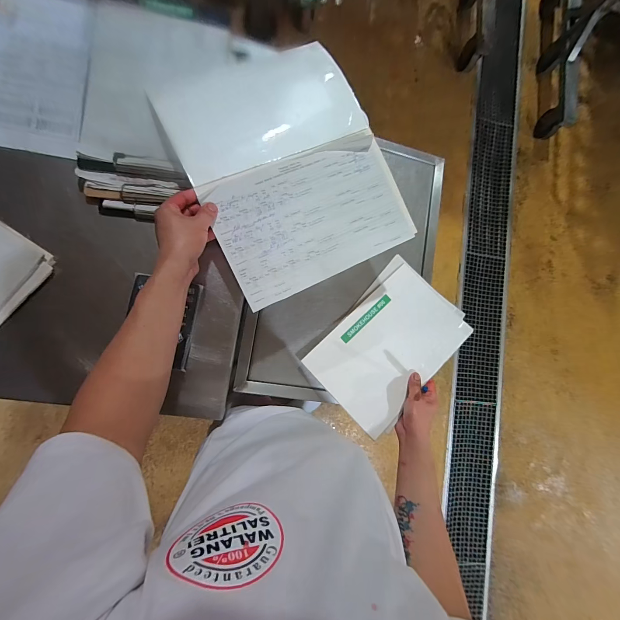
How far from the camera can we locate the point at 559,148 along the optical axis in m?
1.81

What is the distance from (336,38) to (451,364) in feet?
6.21

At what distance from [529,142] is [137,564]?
8.039 ft

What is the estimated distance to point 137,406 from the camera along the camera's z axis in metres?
0.33

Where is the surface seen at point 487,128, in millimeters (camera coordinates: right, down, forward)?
(1089, -1113, 1755)

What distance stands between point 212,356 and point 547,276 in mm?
2090

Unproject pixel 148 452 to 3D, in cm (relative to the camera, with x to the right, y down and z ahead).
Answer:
(-73.1, 64.4, 129.2)

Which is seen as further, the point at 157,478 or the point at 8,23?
the point at 157,478

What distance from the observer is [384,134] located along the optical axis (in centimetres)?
175.3

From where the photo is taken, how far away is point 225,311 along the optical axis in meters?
0.51

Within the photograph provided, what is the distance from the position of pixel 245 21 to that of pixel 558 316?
2388 millimetres

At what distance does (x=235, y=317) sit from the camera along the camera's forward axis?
20.24 inches

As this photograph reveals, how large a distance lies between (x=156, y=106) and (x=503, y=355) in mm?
1896

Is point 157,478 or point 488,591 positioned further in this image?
point 488,591

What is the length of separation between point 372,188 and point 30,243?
1.895 feet

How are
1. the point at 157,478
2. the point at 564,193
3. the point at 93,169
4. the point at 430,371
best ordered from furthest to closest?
the point at 564,193
the point at 157,478
the point at 430,371
the point at 93,169

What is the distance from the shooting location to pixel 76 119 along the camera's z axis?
48.8 centimetres

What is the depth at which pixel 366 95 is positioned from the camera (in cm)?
162.6

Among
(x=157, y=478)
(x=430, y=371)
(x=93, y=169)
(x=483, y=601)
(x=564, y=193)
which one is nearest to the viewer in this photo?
(x=93, y=169)

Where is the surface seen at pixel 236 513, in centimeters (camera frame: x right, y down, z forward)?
(-6.3, 17.7, 24.7)

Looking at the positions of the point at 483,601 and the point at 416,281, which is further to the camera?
the point at 483,601

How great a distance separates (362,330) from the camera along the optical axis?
2.062ft

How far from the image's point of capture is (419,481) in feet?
1.57
